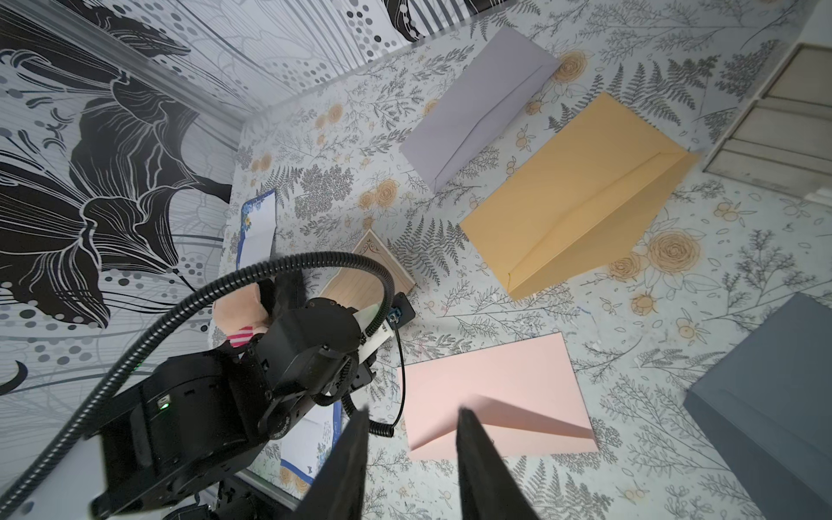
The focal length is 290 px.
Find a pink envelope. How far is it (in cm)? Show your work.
Pixel: (515, 381)
Endpoints: (404, 414), (579, 392)
Apparent size = sqrt((579 - 404)^2 + (414 - 392)^2) = 176 px
Real size ≈ 21.8 cm
Depth = focal length * real size / apparent size = 290 * 21.8 / 176 = 35.9 cm
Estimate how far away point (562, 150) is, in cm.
35.0
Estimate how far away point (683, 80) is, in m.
0.302
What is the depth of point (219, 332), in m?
0.655
